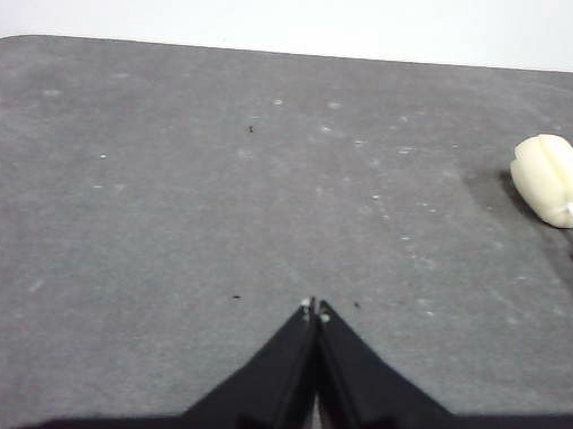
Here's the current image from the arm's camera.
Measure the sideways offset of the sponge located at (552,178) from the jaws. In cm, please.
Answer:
18 to the right
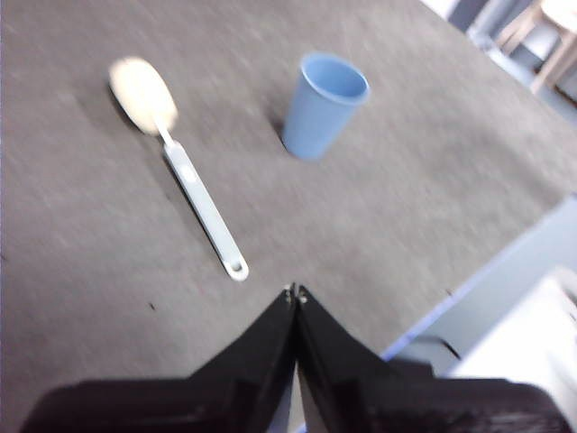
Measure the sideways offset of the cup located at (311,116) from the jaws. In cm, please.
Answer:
2 to the right
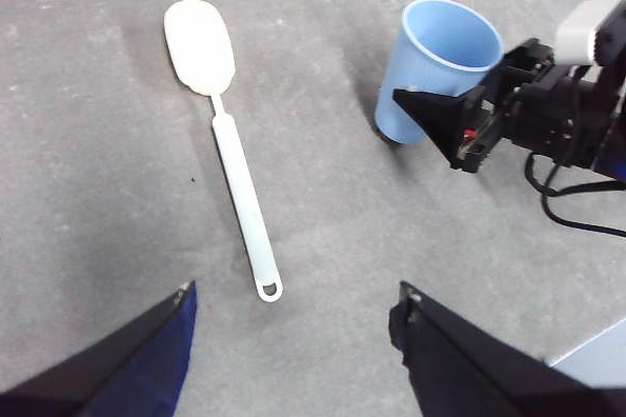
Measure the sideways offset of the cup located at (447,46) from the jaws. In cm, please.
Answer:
13 to the right
